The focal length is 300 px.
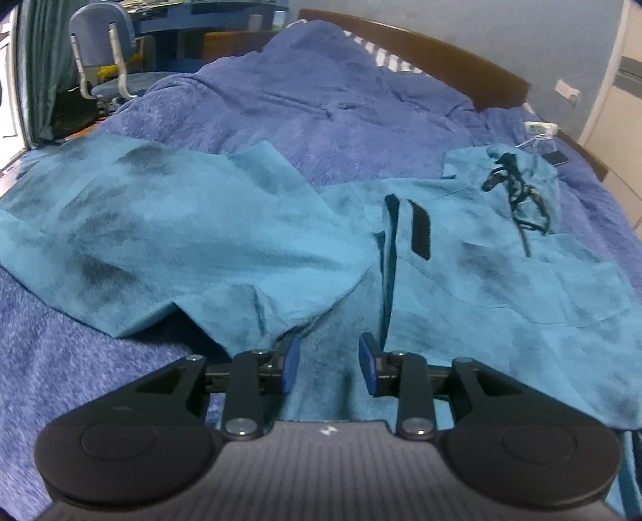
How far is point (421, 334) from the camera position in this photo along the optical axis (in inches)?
9.12

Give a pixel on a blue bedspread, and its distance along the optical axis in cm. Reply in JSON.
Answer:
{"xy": [321, 92], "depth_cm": 78.0}

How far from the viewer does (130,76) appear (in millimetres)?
921

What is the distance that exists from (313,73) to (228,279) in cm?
97.1

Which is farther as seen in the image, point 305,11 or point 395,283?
point 305,11

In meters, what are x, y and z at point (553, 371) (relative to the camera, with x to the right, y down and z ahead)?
(0.243, 0.114, 0.233)

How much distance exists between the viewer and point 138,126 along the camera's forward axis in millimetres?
346

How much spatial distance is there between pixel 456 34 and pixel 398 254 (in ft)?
5.820

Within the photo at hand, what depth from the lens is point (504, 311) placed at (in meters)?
0.284

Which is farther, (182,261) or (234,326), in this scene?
(182,261)

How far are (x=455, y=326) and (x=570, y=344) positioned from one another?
0.182 meters

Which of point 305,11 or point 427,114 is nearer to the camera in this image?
point 427,114

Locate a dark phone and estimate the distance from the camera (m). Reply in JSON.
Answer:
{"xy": [556, 156], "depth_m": 0.900}

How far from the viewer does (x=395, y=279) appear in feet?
0.825

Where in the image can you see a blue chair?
[104,52]

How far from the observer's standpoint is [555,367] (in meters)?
0.236

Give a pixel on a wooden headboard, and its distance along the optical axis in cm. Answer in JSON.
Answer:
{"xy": [441, 56], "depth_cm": 129.1}

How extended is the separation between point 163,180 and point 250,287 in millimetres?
186

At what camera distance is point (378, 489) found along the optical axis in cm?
4.3

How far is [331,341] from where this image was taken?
20.4 centimetres

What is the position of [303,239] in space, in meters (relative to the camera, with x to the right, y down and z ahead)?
(-0.020, -0.021, 0.254)

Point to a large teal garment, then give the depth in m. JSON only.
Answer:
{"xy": [482, 281], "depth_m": 0.307}

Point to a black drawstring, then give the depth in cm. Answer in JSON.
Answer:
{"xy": [518, 192], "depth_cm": 45.2}
